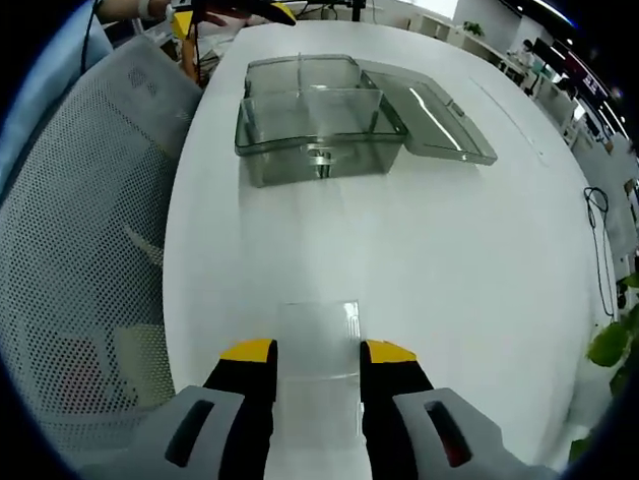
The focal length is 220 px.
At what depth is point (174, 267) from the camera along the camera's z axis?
0.13 meters

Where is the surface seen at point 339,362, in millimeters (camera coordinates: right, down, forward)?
(12, 74, 115)

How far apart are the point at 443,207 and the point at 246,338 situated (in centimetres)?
17.8

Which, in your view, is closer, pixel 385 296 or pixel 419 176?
pixel 385 296

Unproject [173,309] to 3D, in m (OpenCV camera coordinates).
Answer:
(-0.105, 0.049, 0.122)

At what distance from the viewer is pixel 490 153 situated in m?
0.15

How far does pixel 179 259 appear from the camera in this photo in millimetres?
136

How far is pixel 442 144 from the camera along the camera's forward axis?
15.1cm

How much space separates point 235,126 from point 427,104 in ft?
0.68

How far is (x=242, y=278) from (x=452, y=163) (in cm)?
21.8

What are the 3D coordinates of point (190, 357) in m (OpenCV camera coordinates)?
(-0.088, 0.079, 0.110)

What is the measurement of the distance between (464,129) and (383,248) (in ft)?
0.55

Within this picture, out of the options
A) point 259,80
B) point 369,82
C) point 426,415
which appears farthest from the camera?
point 259,80

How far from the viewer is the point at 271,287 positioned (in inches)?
5.18

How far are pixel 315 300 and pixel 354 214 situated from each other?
6.6 cm

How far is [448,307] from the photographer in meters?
0.13

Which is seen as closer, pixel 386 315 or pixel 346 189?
pixel 386 315

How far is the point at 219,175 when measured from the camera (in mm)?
164

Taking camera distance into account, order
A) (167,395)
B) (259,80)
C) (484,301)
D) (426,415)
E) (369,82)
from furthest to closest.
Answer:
(259,80) → (369,82) → (484,301) → (167,395) → (426,415)

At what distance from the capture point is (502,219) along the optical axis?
157 millimetres

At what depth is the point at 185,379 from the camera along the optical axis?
0.10 meters

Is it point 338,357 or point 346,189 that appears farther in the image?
point 346,189
